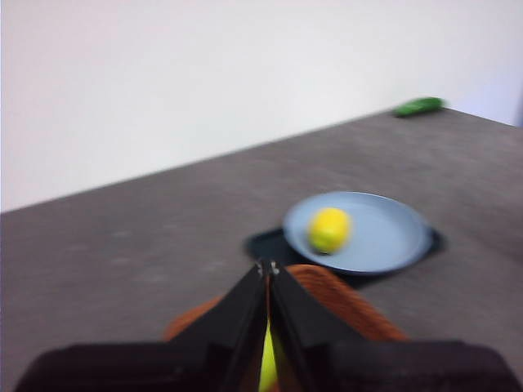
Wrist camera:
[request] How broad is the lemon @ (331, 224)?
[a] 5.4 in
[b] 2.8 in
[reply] [b] 2.8 in
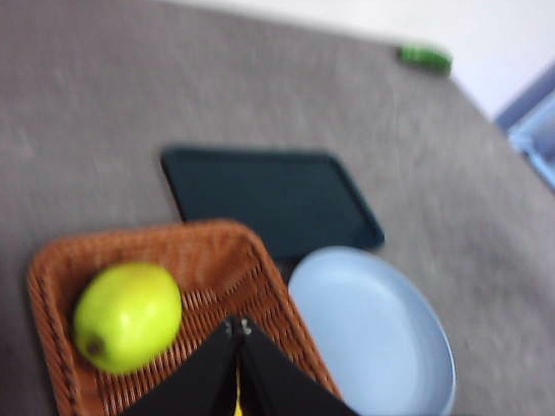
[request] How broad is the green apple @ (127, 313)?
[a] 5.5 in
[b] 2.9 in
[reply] [b] 2.9 in
